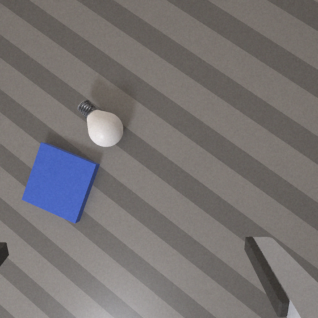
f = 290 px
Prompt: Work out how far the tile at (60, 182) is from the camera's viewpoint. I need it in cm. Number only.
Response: 23.6

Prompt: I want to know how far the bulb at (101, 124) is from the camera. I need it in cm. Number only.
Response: 21.0

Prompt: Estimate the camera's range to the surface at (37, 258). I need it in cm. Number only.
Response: 25.0

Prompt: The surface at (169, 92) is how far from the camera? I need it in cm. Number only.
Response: 22.8

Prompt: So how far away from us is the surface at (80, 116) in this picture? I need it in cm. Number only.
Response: 24.2

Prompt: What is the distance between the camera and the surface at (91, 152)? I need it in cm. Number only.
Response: 24.0

